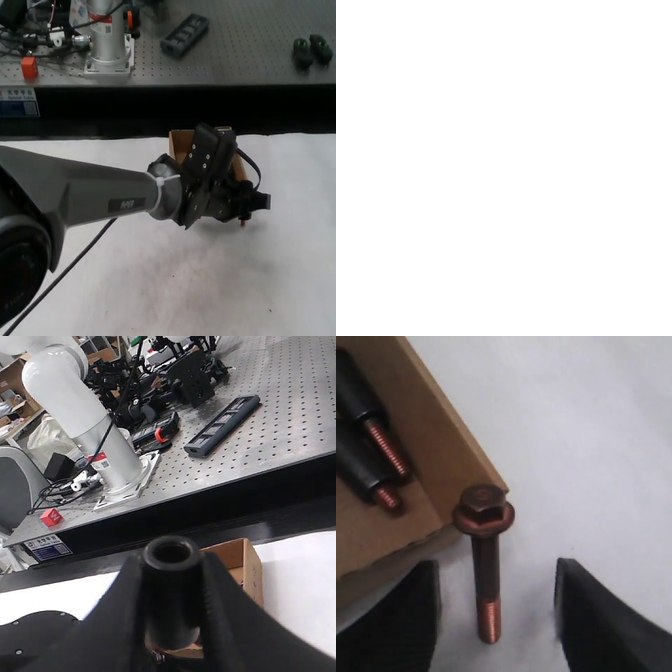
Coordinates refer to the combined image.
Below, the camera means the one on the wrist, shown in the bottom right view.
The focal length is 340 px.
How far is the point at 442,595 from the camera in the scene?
15.3 cm

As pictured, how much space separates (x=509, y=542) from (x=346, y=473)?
8.3 centimetres

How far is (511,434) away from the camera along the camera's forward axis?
8.13 inches

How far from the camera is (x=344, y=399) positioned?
15.1 centimetres

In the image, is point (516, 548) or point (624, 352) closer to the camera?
point (516, 548)

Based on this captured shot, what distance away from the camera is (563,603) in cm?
11.5

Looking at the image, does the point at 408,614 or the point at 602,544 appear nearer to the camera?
the point at 408,614

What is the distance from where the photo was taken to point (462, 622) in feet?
0.500

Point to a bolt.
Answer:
[486, 567]

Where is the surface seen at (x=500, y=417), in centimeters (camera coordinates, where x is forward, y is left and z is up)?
(20.8, 0.2, 5.2)

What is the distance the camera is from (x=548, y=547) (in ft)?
0.610

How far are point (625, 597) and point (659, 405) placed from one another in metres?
0.171

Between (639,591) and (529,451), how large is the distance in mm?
101

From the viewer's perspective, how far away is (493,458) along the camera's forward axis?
193 mm

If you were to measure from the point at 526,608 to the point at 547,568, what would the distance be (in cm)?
2.4

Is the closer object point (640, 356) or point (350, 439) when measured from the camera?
point (350, 439)

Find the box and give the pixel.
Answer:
(437, 442)

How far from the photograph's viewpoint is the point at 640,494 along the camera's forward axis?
233mm

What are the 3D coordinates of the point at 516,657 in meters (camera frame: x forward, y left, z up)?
(0.156, -0.005, -0.067)
